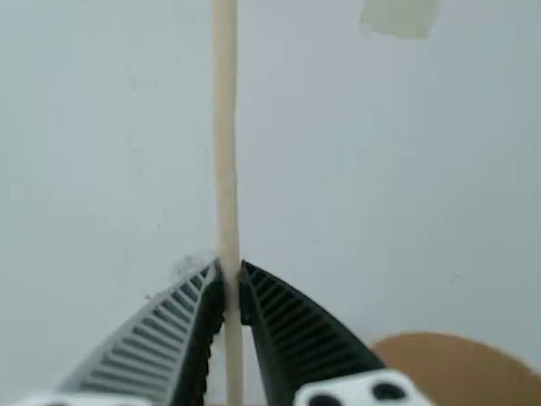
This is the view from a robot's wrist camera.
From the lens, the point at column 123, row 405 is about 7.1 cm away.
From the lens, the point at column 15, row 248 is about 28.5 cm away.
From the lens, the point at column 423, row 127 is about 30.2 cm away.
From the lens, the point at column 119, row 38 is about 24.7 cm away.
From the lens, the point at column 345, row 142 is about 29.6 cm away.
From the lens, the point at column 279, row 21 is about 25.8 cm away.
